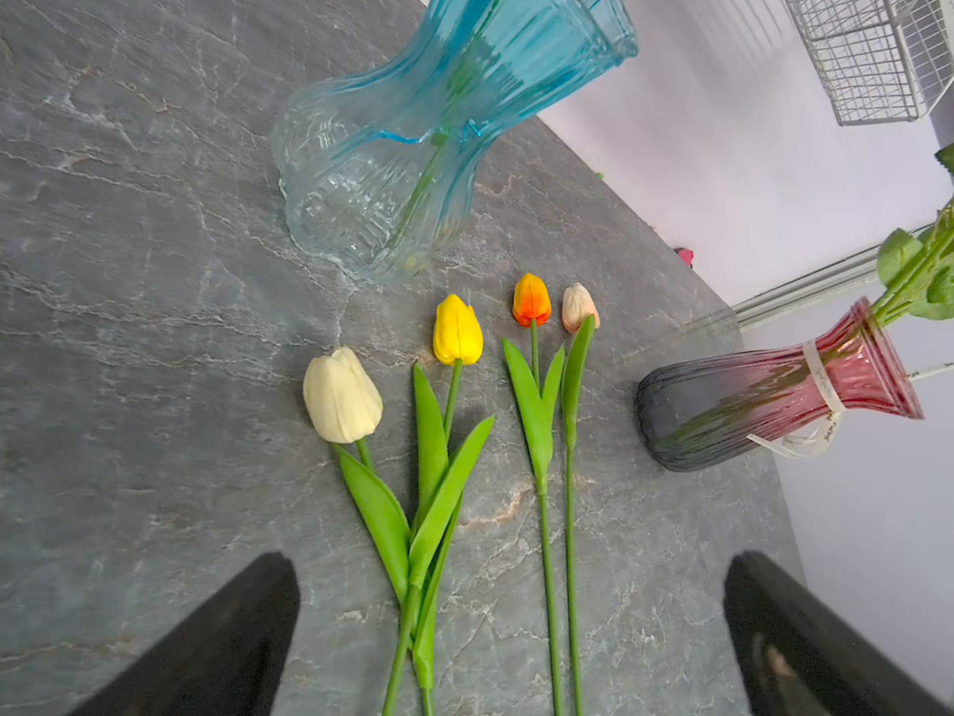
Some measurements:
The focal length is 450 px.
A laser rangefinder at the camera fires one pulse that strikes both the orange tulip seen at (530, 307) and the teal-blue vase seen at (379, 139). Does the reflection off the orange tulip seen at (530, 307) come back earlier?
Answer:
no
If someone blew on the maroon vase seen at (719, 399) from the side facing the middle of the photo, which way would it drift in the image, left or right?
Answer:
right
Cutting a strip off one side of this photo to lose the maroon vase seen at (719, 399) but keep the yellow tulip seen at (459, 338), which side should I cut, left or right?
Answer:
right
